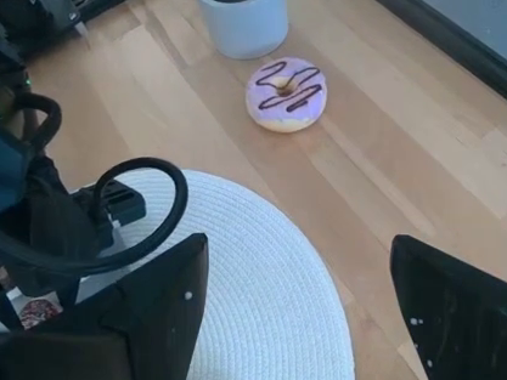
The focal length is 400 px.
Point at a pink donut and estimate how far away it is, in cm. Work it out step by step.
Position in the image: (287, 84)
Edges: (247, 94), (326, 94)
Span in pixels = 326 - 247 = 79 px
True span: about 7.9 cm
Distance from the camera = focal length * true span / span in pixels = 400 * 7.9 / 79 = 40.0 cm
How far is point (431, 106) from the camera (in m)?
0.398
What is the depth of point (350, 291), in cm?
33.2
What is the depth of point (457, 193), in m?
0.355
